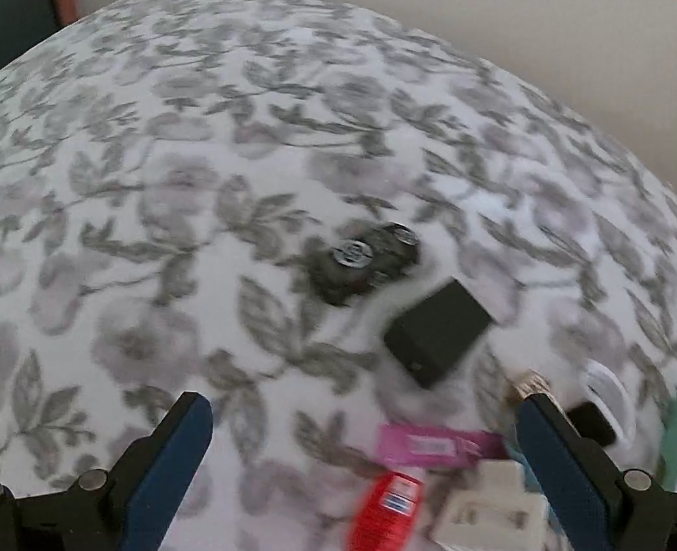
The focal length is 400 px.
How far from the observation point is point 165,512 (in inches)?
2.96

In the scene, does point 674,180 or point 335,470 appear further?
point 674,180

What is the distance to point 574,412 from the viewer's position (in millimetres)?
195

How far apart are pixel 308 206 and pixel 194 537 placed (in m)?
0.219

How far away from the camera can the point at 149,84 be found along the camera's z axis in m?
0.345

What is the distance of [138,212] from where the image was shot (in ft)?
0.859

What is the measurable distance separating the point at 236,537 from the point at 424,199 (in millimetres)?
252

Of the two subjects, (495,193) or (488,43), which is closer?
(495,193)

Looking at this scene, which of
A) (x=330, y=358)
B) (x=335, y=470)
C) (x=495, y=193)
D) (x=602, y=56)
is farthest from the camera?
(x=602, y=56)

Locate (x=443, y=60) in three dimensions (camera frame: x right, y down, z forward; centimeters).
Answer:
(11.8, -25.1, 40.5)

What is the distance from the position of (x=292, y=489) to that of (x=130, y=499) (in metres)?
0.137

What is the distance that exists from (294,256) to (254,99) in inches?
7.02

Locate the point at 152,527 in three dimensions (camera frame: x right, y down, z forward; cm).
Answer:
(-4.2, 5.5, 6.8)

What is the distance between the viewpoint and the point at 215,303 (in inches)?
9.14

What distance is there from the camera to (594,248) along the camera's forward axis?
27.9 cm

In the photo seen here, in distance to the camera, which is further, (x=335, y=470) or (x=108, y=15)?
(x=108, y=15)

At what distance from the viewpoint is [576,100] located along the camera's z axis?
0.399m

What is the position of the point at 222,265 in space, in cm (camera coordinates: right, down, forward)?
(-7.4, -0.7, 24.6)

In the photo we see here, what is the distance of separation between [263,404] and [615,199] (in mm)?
360

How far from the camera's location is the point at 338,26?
0.427m

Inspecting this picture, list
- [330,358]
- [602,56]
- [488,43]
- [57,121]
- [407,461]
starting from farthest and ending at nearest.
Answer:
[488,43]
[602,56]
[57,121]
[330,358]
[407,461]

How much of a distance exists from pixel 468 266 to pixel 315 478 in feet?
0.549

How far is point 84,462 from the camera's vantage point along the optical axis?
0.175 metres
